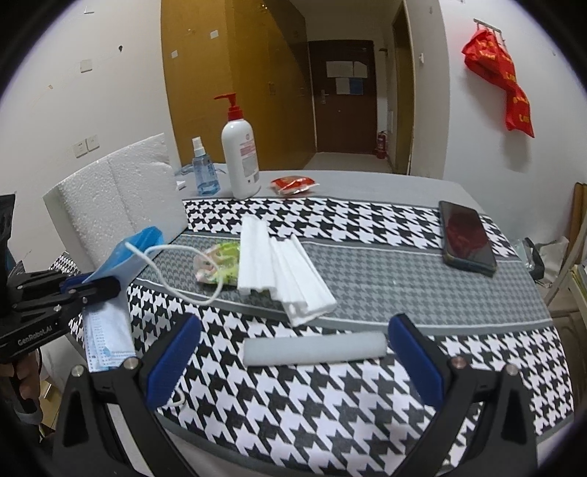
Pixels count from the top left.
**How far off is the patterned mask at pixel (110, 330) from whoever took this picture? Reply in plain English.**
The patterned mask at pixel (110, 330) appears at a camera distance of 12.5 cm.

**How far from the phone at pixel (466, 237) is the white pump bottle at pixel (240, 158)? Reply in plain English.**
Straight-line distance, the white pump bottle at pixel (240, 158) to the phone at pixel (466, 237): 37.4 cm.

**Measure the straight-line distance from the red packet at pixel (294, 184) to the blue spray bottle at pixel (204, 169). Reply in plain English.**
The estimated distance from the blue spray bottle at pixel (204, 169) to the red packet at pixel (294, 184) is 20.0 cm.

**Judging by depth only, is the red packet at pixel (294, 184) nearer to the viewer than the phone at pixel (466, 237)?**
no

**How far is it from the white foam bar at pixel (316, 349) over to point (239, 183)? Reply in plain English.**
A straight line from the white foam bar at pixel (316, 349) to point (239, 183) would be 32.2 cm long.

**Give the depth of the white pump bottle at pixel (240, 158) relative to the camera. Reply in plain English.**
The image puts the white pump bottle at pixel (240, 158) at a depth of 36.1 cm.

